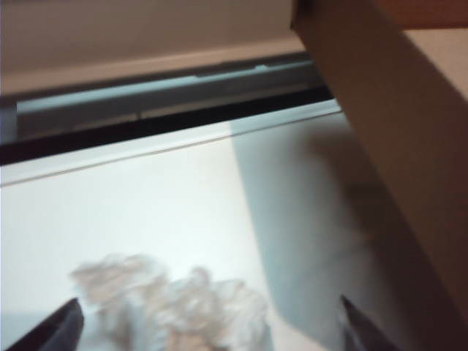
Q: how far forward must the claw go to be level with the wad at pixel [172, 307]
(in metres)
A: 0.035 m
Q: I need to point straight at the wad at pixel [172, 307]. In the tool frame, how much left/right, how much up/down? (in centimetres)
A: 2.1 cm left / 4.2 cm down
